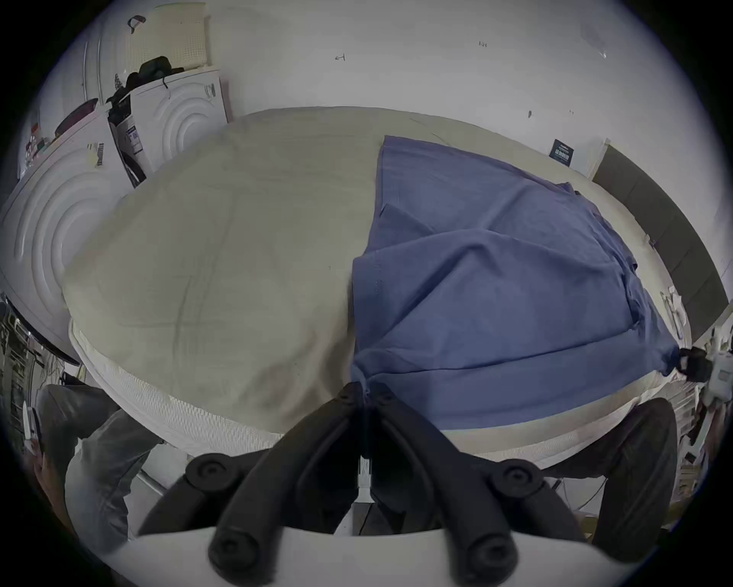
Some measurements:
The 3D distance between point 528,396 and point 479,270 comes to 126mm.
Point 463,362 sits 153mm from the camera.
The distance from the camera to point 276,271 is 175mm.
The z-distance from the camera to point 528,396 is 140mm.
